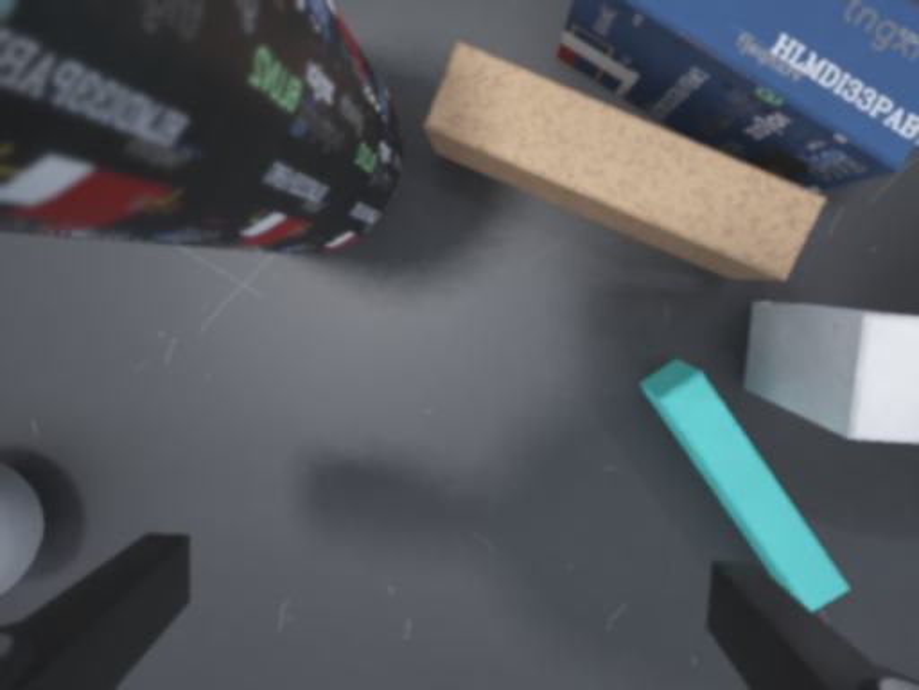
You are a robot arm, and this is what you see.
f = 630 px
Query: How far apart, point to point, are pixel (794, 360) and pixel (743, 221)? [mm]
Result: 34
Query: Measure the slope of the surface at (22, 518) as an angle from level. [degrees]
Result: 86
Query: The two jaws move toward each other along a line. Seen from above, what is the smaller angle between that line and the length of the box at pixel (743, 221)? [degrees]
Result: 20
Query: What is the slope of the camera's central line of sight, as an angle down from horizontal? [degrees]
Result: 82
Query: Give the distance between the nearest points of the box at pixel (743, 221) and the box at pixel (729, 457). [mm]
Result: 24
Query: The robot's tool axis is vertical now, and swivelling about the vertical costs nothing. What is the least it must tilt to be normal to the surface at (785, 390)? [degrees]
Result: 90
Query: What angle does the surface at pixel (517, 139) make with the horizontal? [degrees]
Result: 0
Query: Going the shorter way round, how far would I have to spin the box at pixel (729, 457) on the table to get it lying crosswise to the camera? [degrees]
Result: 55
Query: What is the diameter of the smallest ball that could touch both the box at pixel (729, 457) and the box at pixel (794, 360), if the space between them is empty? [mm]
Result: 10
